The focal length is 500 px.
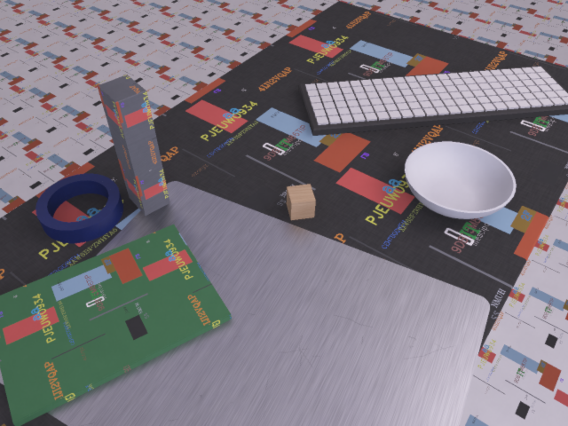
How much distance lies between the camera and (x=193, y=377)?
0.490 metres

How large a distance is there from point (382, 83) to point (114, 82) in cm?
46.5

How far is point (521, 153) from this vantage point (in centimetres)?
74.2

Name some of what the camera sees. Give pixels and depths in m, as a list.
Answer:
- block (300, 201): 0.622 m
- keyboard (434, 99): 0.809 m
- book (99, 320): 0.522 m

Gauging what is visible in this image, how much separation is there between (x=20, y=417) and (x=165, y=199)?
0.981 ft

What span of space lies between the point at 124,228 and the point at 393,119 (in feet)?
1.416

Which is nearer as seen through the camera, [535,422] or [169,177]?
[169,177]

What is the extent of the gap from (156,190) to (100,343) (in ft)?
0.676

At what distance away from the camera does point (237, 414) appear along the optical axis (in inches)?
18.37

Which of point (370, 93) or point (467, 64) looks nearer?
point (370, 93)

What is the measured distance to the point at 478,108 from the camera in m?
0.792

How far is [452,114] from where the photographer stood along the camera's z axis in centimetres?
78.5

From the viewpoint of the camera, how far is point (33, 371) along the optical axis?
0.481 metres

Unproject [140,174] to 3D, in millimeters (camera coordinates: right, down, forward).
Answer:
(-173, -47, 596)

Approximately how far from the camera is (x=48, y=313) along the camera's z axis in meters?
0.527

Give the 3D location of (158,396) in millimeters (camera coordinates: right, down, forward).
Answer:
(-121, 176, 476)

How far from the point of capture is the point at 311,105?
0.799m
